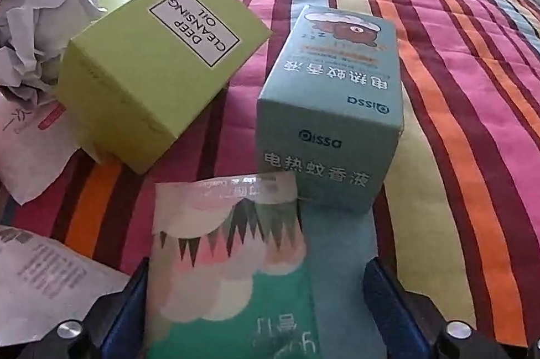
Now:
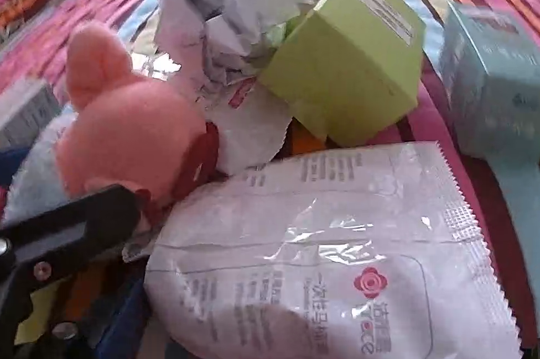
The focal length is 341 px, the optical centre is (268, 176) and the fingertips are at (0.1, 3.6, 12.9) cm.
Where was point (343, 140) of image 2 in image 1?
[132, 162]
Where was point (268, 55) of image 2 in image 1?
[56, 80]
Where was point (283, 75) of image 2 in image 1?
[71, 101]
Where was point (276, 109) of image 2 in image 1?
[77, 132]
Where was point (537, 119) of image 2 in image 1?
[342, 158]
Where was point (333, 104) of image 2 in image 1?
[114, 132]
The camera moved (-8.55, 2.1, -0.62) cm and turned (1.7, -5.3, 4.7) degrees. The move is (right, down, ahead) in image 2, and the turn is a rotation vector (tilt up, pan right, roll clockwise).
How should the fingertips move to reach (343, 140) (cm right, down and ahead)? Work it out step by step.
In image 1: (132, 162)
Lens distortion: small
Without the rotation = (132, 162) rotated by (-1.7, 5.3, -4.7) degrees = (167, 182)
Shift in x = 167 - 343 = -176 px
Pixels from centre = 167 - 268 = -101 px
Depth = (focal length * move right - pixels from centre * move ahead) / shift = (341 * (-8.55) - (-101) * (-0.62)) / (-176) = (-2915.55 - 62.62) / (-176) = -2978.17 / (-176) = 16.9 cm
Right of the camera = (x - centre x) * depth / focal length = (343 - 268) * 16.9 / 341 = 3.7 cm
Down from the camera = (y - centre y) * depth / focal length = (140 - 176) * 16.9 / 341 = -1.8 cm
Offset = (right, down, depth) - fingertips = (3.7, -1.8, 16.9) - (0.1, 3.6, 12.9) = (3.6, -5.4, 4.0) cm
Between the fingers? no
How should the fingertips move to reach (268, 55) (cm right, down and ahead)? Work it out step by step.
In image 1: (56, 80)
Lens distortion: too large to triangulate
Depth ~ 14.2 cm
Right of the camera ~ 0.0 cm
Down from the camera ~ -5.3 cm
Offset = (right, down, depth) - fingertips = (0.0, -5.3, 14.2) - (0.1, 3.6, 12.9) = (-0.1, -8.9, 1.3) cm
Between the fingers? no
